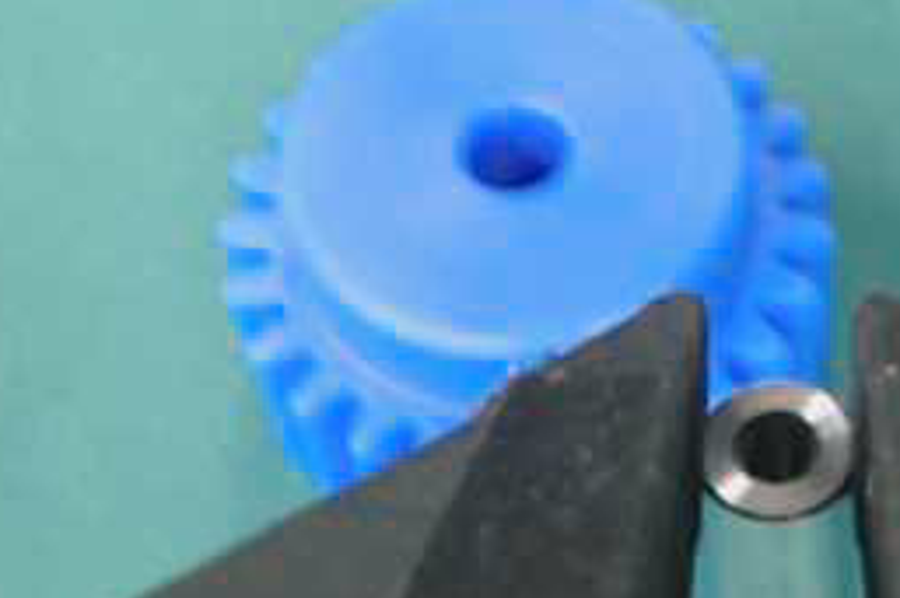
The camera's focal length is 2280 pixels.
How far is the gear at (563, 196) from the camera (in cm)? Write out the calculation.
True size ≈ 7.8 cm
Opposite edges: (230, 270), (807, 142)
Apparent size = sqrt((807 - 230)^2 + (270 - 142)^2) = 591 px
Distance from the camera = focal length * true size / apparent size = 2280 * 7.8 / 591 = 30.1 cm
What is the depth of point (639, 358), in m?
0.135
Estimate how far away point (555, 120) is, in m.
0.288
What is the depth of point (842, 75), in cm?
34.5
